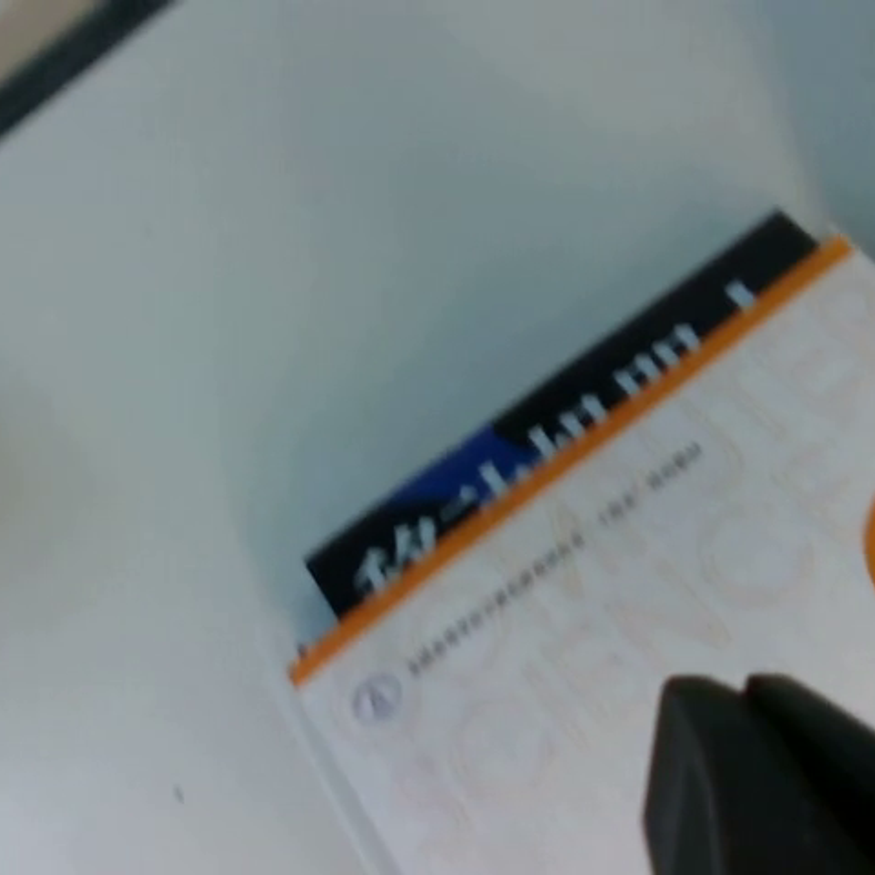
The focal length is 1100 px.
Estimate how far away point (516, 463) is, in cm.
32.2
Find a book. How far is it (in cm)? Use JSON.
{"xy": [400, 529], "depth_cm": 33.4}
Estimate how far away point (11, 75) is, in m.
0.585
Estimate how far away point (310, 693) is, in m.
0.308
